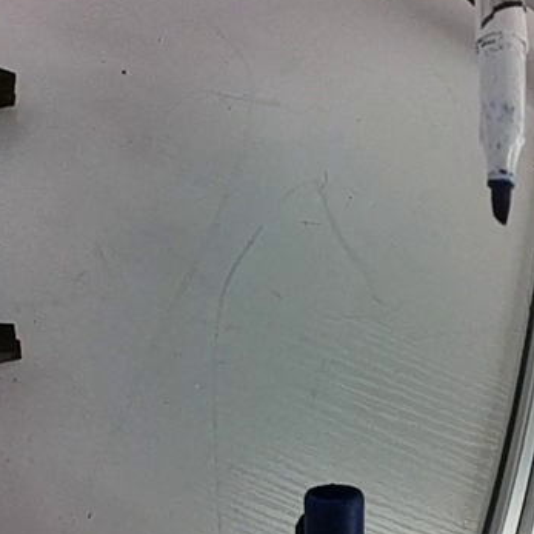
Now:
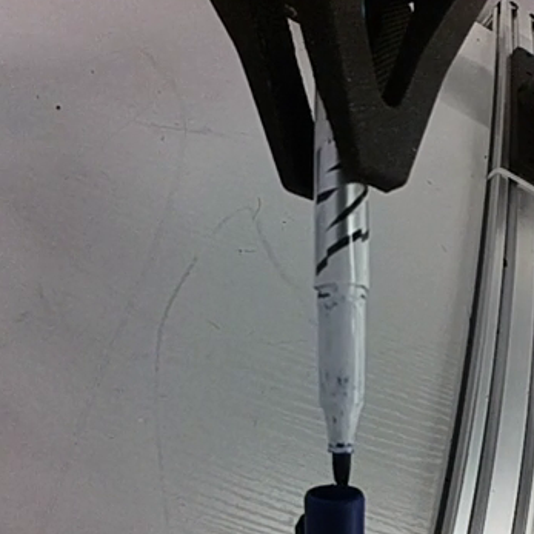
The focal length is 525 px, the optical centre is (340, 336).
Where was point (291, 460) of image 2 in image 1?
[348, 436]
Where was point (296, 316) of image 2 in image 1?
[359, 291]
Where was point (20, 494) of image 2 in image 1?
[67, 454]
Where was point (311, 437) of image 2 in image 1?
[369, 414]
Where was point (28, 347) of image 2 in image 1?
[85, 305]
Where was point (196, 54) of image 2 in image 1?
[264, 28]
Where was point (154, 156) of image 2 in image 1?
[221, 124]
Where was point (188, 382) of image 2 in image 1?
[248, 350]
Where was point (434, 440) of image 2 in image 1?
[491, 426]
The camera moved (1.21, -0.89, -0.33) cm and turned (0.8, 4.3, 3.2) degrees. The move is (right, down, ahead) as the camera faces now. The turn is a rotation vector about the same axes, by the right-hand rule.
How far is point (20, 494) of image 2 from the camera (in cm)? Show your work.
Match in image 1: (67, 454)
Lens distortion: too large to triangulate
Depth: about 19.6 cm
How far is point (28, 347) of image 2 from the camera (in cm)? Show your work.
Match in image 1: (85, 305)
Lens distortion: too large to triangulate
Depth: about 22.1 cm
